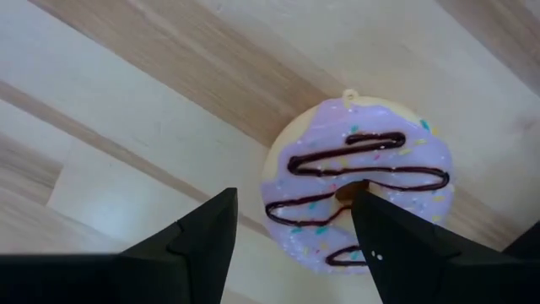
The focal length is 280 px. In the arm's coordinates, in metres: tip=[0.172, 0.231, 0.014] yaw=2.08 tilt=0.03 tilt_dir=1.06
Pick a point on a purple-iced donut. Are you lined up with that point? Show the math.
Purple-iced donut: pixel (371, 156)
Going straight down, the gripper lands at: (297, 199)
Gap right in the image ≈ 0.028 m
Gap up in the image ≈ 0.018 m
Image right, in the arm's axes = (cos(yaw), sin(yaw)) = (cos(2.08), sin(2.08)) = (-0.487, 0.873)
Image up, in the arm's axes = (-sin(yaw), cos(yaw)) = (-0.873, -0.487)
Move = gap right × image right + gap up × image up = 0.028 × (-0.487, 0.873) + 0.018 × (-0.873, -0.487) = (-0.029, 0.016) m
Target = tip + move = (0.172, 0.231) + (-0.029, 0.016) = (0.143, 0.247) m
Length of the move = √((-0.029)² + 0.016²) = 0.033 m
Lined up (within 0.02 m)? 0.033 ≥ 0.02, so no
